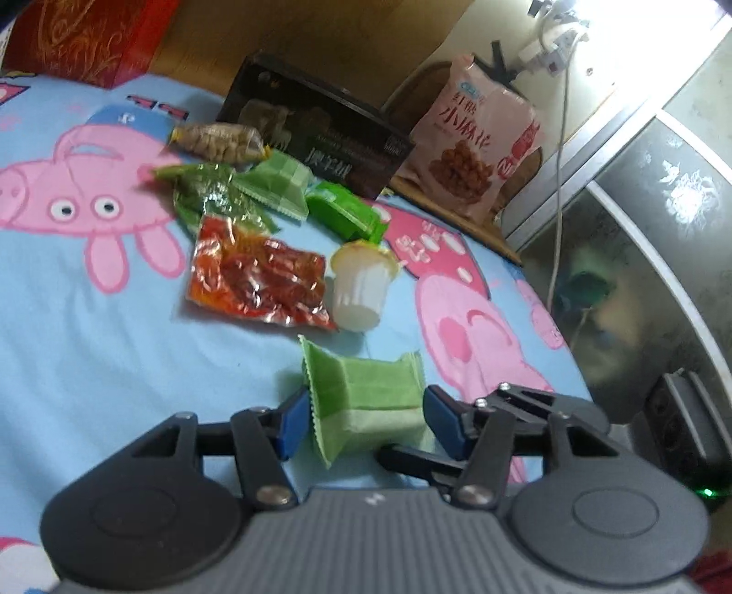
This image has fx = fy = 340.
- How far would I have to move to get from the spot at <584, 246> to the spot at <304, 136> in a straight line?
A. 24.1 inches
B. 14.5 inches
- A
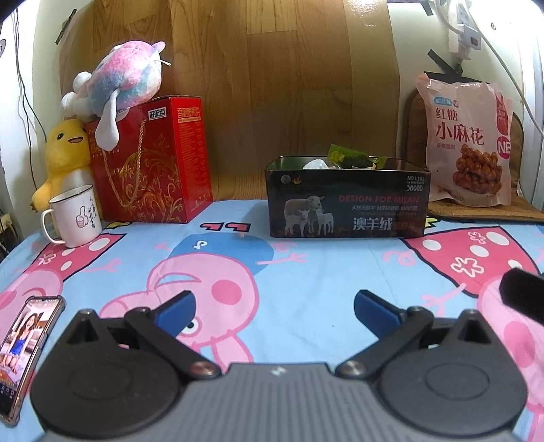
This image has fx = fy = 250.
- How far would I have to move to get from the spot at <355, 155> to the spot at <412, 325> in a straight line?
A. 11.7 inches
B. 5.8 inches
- A
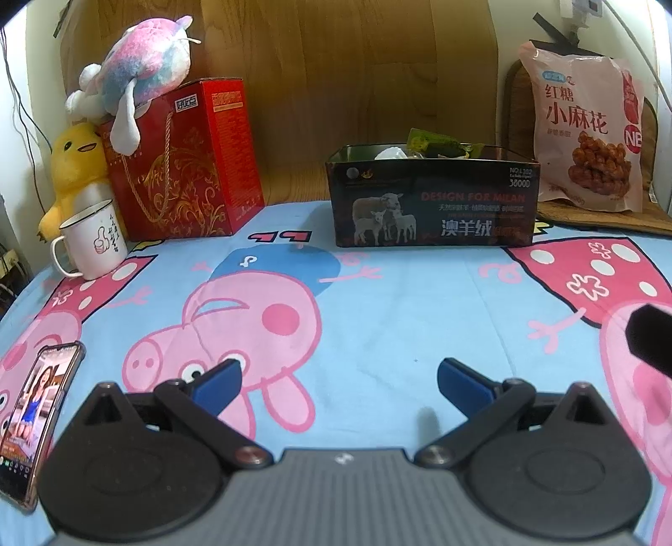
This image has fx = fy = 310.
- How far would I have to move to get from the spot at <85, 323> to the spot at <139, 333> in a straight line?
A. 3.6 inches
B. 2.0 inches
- A
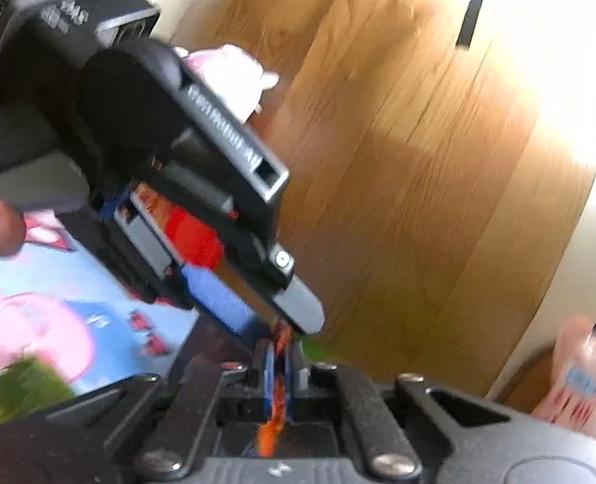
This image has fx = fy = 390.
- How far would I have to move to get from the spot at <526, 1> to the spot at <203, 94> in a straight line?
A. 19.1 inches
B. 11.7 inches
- A
